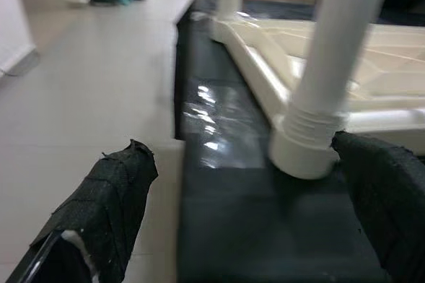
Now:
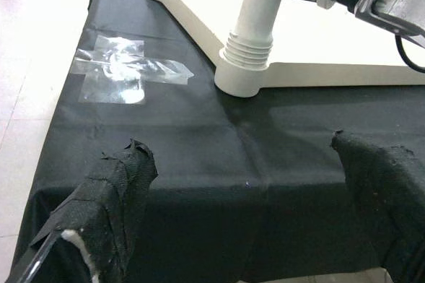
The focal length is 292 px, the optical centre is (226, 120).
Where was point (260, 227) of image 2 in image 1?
out of view
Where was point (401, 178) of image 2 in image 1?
on the gripper
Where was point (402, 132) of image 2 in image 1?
out of view
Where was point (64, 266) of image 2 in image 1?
on the gripper
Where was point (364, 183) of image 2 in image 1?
on the gripper
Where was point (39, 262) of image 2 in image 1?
on the gripper
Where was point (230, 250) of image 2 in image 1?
out of view
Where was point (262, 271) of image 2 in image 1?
out of view
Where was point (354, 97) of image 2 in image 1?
out of view
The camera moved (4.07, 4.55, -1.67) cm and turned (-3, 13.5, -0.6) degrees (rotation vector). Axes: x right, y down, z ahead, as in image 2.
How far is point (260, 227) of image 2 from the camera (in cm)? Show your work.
In image 1: out of view, so can't triangulate
Depth ≈ 23.4 cm
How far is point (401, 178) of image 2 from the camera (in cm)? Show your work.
In image 1: it moves with the camera, so can't triangulate
Depth ≈ 7.1 cm
